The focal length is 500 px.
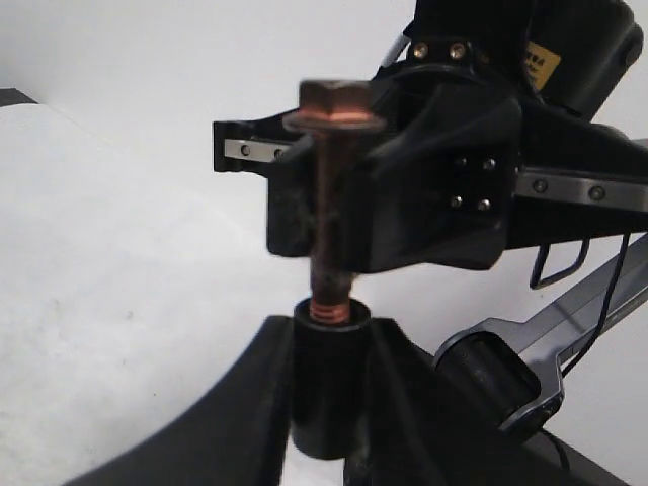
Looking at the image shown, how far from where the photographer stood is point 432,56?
0.167 metres

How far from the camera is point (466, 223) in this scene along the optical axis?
0.456ft

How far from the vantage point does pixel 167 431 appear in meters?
0.071

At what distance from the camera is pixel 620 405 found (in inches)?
28.01

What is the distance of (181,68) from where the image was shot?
69.9cm

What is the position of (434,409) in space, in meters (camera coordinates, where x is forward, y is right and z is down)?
(0.078, 0.017, 0.029)

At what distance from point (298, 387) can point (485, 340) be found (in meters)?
0.386

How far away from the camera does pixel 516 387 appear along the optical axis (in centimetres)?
42.1

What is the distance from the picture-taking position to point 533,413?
410 millimetres

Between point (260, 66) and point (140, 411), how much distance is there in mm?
452

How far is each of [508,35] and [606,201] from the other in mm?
69

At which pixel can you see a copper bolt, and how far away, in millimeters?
(328, 192), 95 millimeters

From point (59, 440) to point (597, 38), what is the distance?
391 mm

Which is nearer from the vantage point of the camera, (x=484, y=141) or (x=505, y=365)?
(x=484, y=141)

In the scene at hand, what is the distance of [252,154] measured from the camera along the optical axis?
0.190 m

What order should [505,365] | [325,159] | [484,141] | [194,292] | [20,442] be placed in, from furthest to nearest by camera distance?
[194,292]
[505,365]
[20,442]
[484,141]
[325,159]

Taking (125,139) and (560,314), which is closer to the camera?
(560,314)

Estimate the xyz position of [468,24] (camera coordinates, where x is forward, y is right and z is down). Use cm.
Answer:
(17.9, 5.1, -7.0)

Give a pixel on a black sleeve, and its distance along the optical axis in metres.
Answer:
(328,390), 0.105 metres
